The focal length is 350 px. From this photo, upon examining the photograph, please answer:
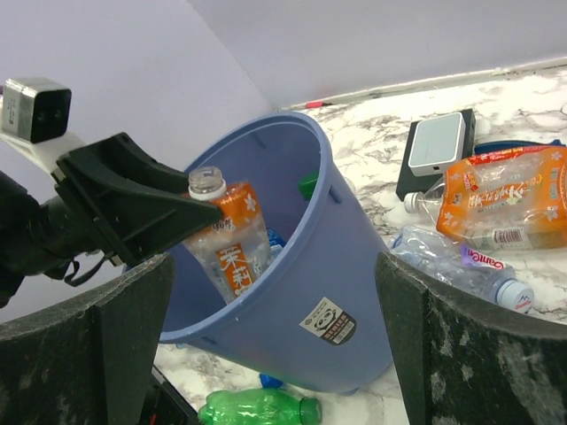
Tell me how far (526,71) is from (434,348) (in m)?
0.658

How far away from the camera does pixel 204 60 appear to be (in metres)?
0.913

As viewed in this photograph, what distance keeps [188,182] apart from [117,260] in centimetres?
8.9

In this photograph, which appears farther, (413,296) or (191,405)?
(191,405)

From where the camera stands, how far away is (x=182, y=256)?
0.407m

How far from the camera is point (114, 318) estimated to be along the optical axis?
0.098 metres

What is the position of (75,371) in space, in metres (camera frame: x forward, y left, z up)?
(0.081, 0.049, -0.037)

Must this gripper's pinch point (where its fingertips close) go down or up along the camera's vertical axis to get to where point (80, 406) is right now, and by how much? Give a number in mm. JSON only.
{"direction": "down", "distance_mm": 26}

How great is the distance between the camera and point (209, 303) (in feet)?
1.309

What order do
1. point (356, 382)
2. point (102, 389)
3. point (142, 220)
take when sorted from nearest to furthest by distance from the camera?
point (102, 389) < point (142, 220) < point (356, 382)

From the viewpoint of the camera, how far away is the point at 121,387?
0.335 ft

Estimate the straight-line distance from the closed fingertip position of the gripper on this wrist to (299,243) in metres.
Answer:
0.086

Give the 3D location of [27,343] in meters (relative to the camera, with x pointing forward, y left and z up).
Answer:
(0.066, 0.050, -0.025)

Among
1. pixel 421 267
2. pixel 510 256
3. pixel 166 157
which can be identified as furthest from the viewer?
pixel 166 157

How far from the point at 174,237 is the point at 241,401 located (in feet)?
0.933

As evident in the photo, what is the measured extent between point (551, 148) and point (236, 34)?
768mm

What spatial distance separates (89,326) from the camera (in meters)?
0.086

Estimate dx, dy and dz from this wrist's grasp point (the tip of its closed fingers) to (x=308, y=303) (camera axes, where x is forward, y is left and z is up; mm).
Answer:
(112, -23, -47)

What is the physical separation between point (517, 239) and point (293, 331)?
0.279 meters

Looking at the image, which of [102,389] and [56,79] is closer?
[102,389]

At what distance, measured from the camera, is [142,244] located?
0.931 feet

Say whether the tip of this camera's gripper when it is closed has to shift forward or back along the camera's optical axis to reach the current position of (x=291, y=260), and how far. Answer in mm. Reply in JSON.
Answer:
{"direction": "forward", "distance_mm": 84}

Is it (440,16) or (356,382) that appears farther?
(440,16)

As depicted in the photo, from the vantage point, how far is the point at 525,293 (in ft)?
1.132

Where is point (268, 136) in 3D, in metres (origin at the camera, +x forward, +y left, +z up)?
(0.381, 0.019, 0.086)

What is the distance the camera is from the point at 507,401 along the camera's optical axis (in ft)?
0.207

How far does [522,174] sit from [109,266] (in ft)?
2.680
